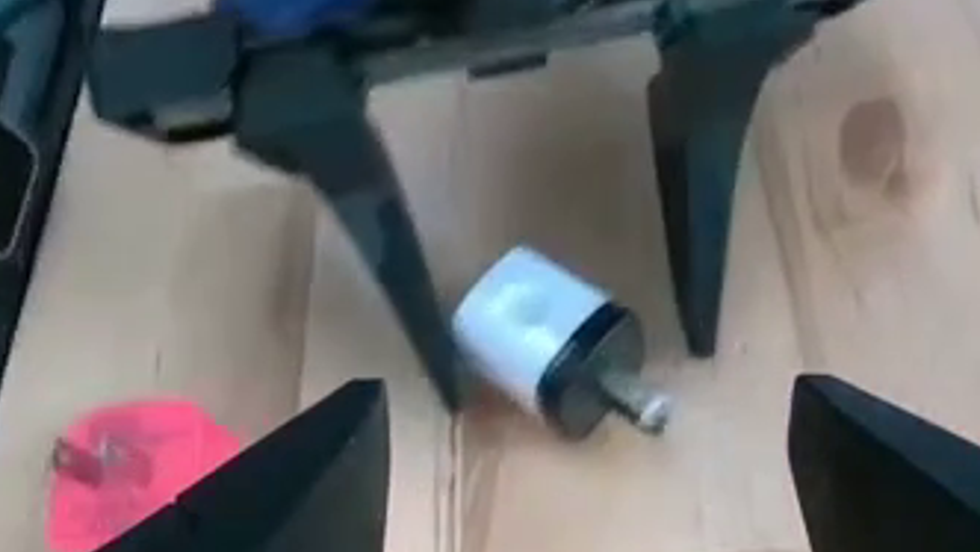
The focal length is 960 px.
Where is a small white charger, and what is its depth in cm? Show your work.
Pixel: (547, 337)
Endpoints: (475, 287), (666, 421)
Span in the image = √((666 − 475)² + (421 − 287)²) = 233 px
Real span ≈ 5.3 cm
Distance = focal length × real span / span in the image = 960 × 5.3 / 233 = 21.8 cm
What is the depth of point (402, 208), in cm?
21.9
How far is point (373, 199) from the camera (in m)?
0.21
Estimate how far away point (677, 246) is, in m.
0.23
